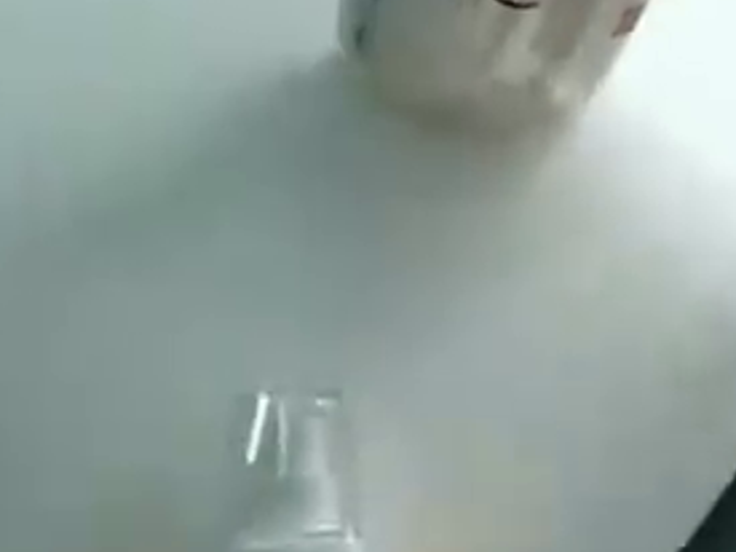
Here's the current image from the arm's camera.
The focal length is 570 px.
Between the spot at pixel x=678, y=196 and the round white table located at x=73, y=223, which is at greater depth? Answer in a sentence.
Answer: The spot at pixel x=678, y=196 is the more distant one.
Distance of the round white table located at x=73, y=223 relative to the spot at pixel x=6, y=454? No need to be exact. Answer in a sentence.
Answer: They're about 7 centimetres apart.
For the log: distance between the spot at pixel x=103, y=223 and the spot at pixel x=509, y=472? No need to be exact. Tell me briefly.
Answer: 13 centimetres
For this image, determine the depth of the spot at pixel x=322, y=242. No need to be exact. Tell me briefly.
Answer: Depth: 16 centimetres.
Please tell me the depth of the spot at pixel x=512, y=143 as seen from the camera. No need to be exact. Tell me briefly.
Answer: Somewhere near 19 centimetres.
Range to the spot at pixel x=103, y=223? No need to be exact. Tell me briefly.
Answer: Maybe 15 centimetres.
